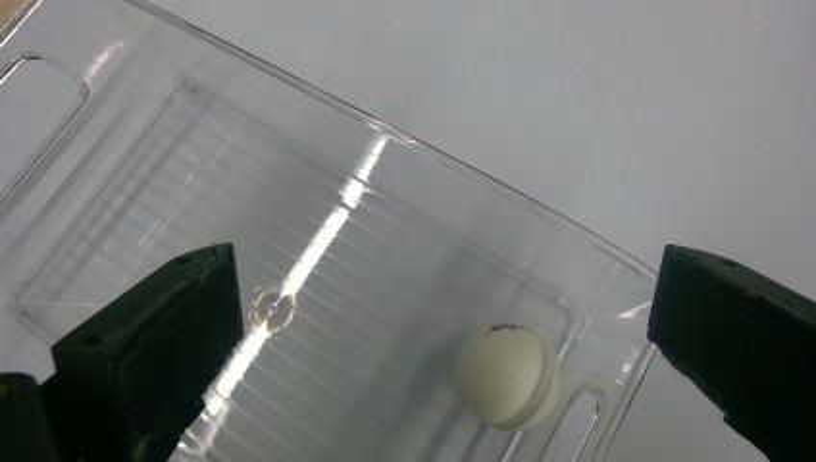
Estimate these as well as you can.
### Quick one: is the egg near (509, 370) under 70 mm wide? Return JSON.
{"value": true}

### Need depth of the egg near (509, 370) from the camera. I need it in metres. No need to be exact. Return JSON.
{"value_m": 0.15}

